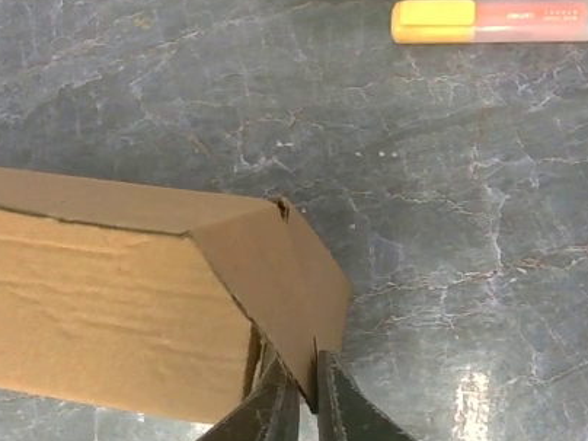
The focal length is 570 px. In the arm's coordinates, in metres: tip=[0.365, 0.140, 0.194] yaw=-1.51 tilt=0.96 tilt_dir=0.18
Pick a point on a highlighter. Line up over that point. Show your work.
Highlighter: at (502, 18)
Where the gripper would land: (364, 344)
Gap right in the image ~ 0.080 m
Gap up in the image ~ 0.174 m
Image right, in the arm's axes = (cos(yaw), sin(yaw)) = (cos(-1.51), sin(-1.51)) = (0.061, -0.998)
Image up, in the arm's axes = (-sin(yaw), cos(yaw)) = (0.998, 0.061)
Move = gap right * image right + gap up * image up = 0.080 * (0.061, -0.998) + 0.174 * (0.998, 0.061) = (0.179, -0.069) m
New position = tip + move = (0.365, 0.140) + (0.179, -0.069) = (0.544, 0.071) m
Distance to move = sqrt(0.179**2 + (-0.069)**2) = 0.192 m
Lined up before the move (within 0.02 m)? 0.192 >= 0.02, so no
